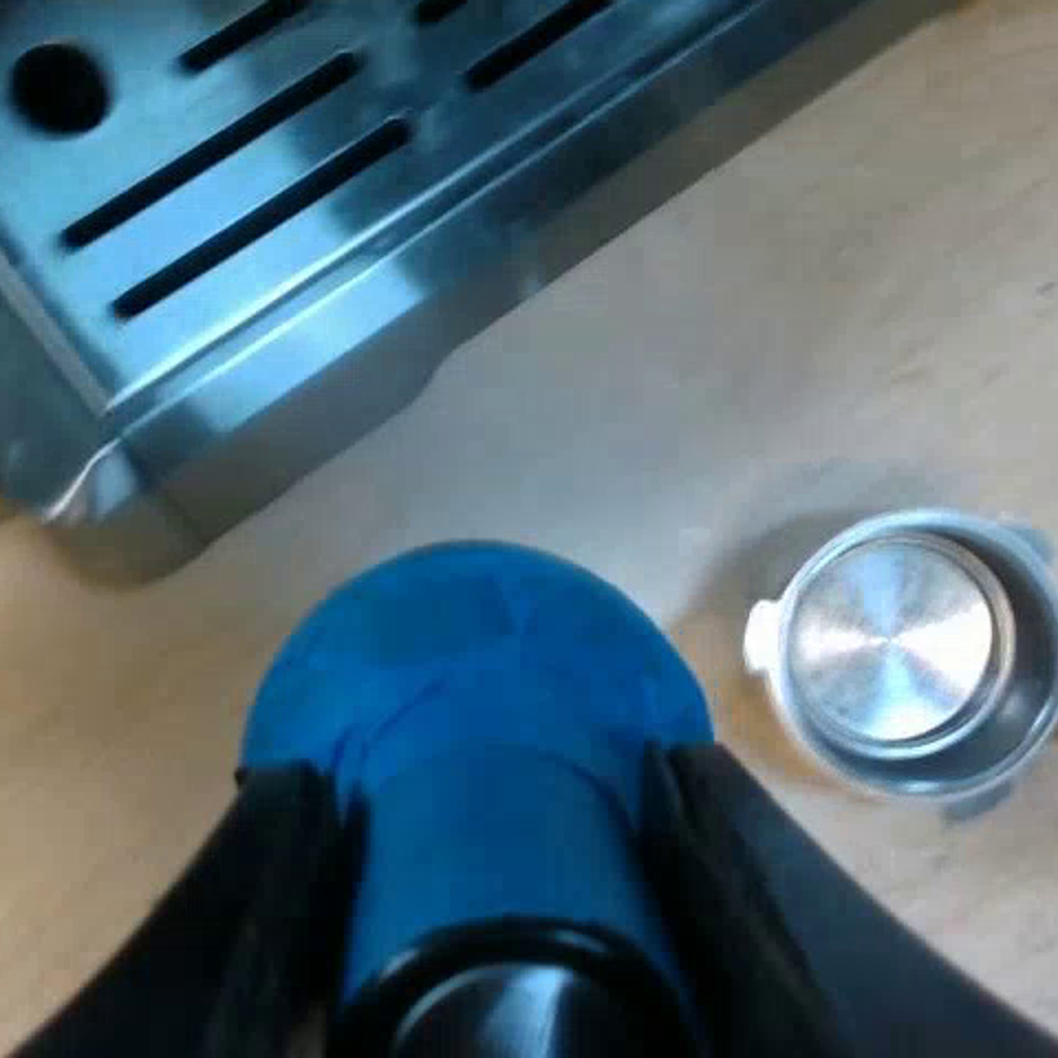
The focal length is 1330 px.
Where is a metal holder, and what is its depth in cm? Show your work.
Position in the image: (918, 653)
Edge pixels: (829, 768), (1055, 571)
Size in pixels = sqrt((1055 - 829)^2 + (768 - 571)^2) = 300 px
Physical size ≈ 5.9 cm
Distance from the camera = focal length * physical size / size in pixels = 1330 * 5.9 / 300 = 26.2 cm
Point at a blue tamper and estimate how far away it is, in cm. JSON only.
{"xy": [477, 706], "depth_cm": 12.0}
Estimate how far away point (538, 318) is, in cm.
31.0
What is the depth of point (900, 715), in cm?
28.3
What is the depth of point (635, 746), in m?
0.127
